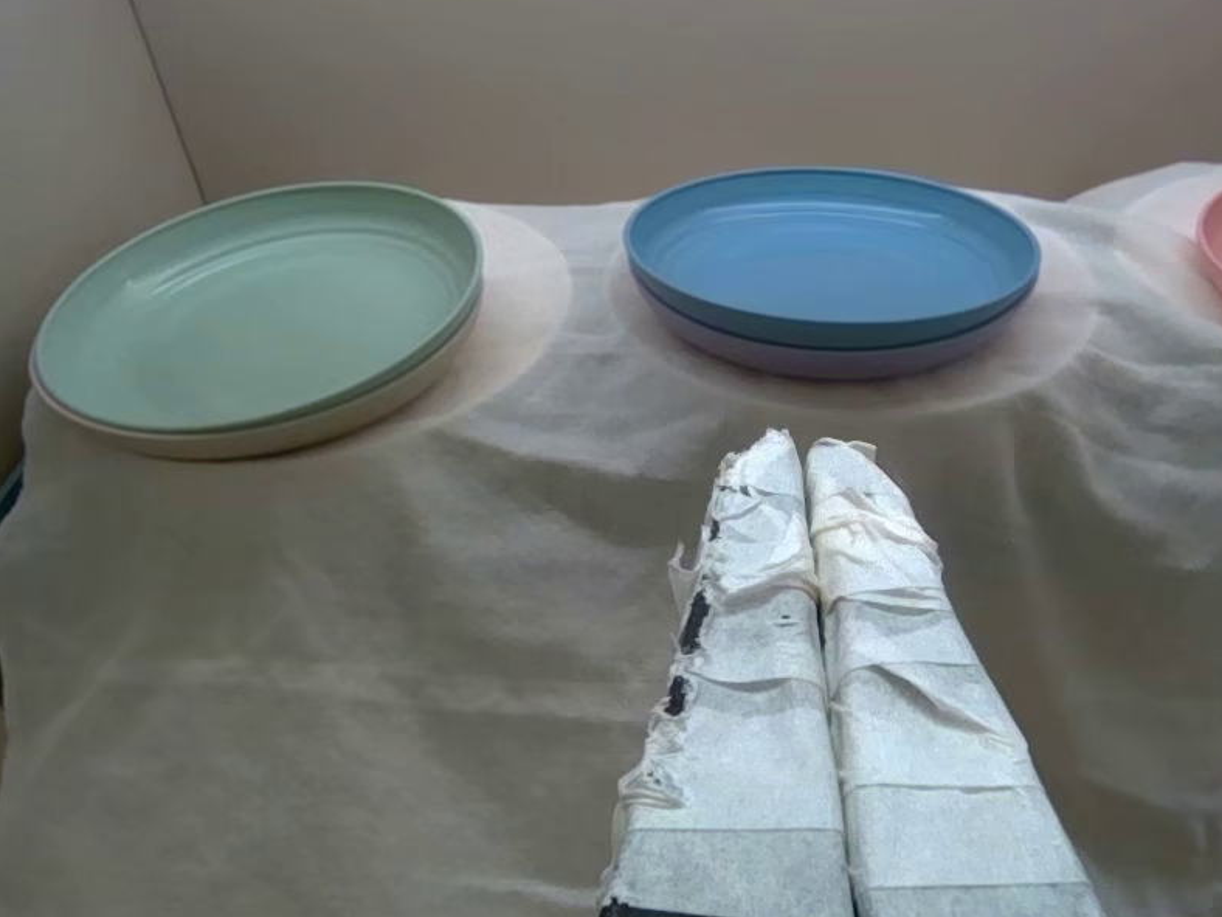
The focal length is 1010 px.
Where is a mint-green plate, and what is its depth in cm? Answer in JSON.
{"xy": [286, 295], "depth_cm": 48.2}
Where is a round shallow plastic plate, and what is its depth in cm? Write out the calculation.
Position in the image: (844, 261)
Edge pixels: (630, 259), (1039, 259)
Size in pixels = 1039 - 630 = 409 px
True size ≈ 19.3 cm
Distance from the camera = focal length × true size / size in pixels = 1010 × 19.3 / 409 = 47.7 cm
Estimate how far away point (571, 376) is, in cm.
44.5
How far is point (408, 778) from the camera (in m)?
0.430
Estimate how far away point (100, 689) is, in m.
0.431
